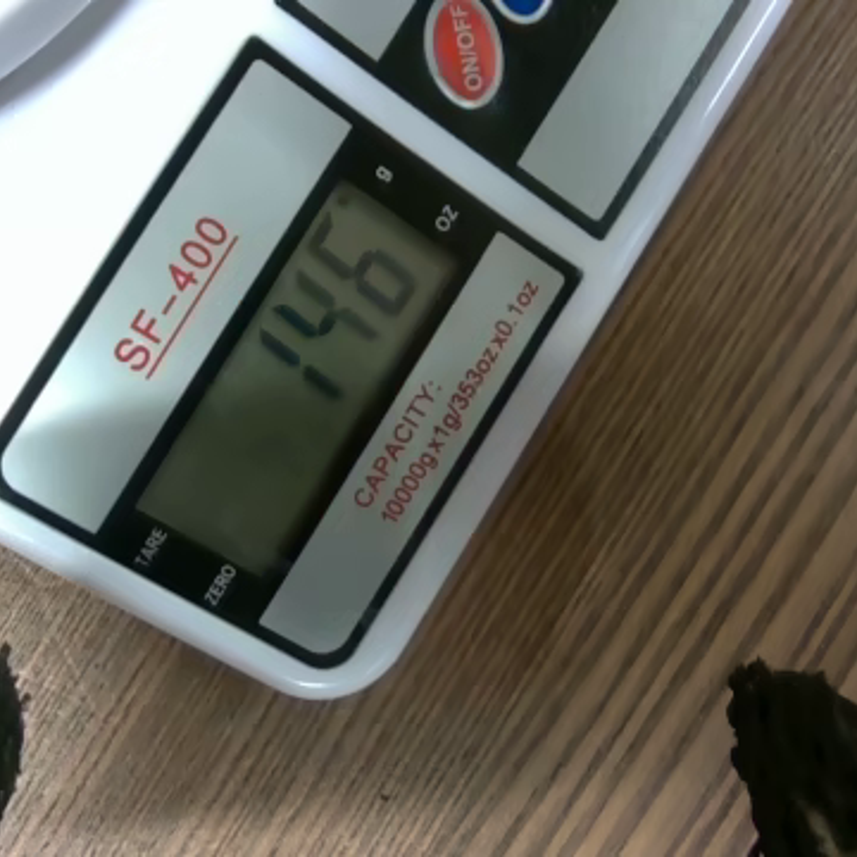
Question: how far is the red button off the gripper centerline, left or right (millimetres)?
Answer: 10 mm to the right

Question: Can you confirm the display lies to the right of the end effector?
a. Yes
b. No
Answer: b

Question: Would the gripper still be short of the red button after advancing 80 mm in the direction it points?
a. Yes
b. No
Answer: b

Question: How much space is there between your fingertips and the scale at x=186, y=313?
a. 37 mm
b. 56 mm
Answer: b

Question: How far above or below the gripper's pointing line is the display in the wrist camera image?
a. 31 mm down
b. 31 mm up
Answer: b

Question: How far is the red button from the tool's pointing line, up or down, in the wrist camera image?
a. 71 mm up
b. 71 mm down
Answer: a

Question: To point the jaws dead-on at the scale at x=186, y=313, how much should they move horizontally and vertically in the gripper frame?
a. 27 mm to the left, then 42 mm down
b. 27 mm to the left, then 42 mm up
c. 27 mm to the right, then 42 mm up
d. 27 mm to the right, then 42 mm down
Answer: b

